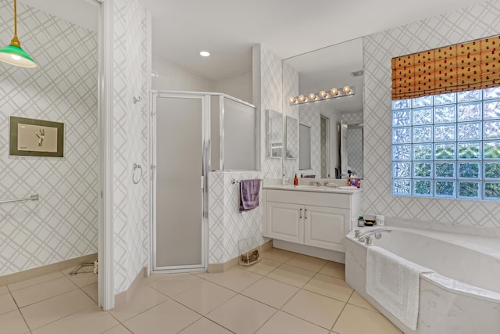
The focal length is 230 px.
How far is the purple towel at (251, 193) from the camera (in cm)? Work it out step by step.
Edges: (250, 179), (250, 210)
Physical size ≈ 38.5 cm
Apparent size = 210 − 179 = 31 px
Depth = focal length × physical size / apparent size = 230 × 38.5 / 31 = 285.6 cm
